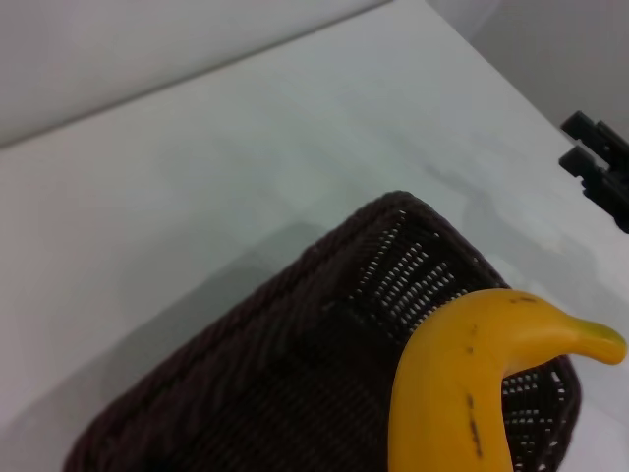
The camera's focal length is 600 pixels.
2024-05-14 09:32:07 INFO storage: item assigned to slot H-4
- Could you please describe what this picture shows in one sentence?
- The picture shows a yellow banana with a few dark marks at a dark woven basket on a pale surface, with part of a black object at the right edge.
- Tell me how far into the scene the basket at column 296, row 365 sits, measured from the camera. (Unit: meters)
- 0.465 metres.
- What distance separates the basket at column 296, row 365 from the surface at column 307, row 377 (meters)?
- 0.012 metres.
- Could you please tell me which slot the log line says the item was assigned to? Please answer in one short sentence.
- The item was assigned to slot H-4.
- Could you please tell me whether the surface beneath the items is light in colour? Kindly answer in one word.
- Yes
